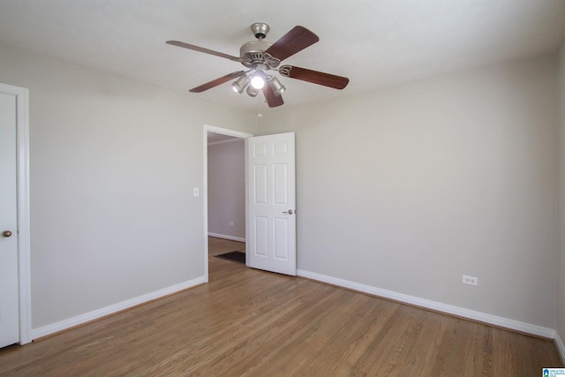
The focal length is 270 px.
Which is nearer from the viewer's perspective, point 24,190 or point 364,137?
point 24,190

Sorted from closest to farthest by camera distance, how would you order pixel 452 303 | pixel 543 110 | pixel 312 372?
pixel 312 372
pixel 543 110
pixel 452 303

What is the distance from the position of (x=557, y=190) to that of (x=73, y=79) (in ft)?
14.5

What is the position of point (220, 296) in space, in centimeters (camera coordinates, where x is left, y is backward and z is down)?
(75, -329, 129)

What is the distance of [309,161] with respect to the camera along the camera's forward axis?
389cm

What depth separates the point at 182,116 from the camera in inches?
137

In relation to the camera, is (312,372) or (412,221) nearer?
(312,372)

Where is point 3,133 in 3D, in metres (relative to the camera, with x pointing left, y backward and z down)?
(2.27, -2.23, -0.45)

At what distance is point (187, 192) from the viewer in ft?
11.7

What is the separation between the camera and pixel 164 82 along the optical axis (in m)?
3.06

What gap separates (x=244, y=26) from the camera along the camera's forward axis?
195 centimetres

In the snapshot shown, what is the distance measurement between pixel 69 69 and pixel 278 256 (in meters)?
3.25

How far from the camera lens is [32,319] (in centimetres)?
237

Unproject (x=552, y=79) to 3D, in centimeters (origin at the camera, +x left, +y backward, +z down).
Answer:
(-232, -236, -93)

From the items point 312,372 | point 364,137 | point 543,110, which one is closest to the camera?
point 312,372

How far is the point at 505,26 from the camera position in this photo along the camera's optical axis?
1.99 m

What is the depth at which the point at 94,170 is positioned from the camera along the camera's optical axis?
272 centimetres

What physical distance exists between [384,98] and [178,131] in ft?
8.30

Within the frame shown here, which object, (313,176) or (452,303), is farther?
(313,176)

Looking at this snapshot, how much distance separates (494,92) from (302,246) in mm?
2832

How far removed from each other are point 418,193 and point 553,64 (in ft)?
5.09

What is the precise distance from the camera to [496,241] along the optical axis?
2.61 meters

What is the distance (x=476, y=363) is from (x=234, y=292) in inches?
96.1
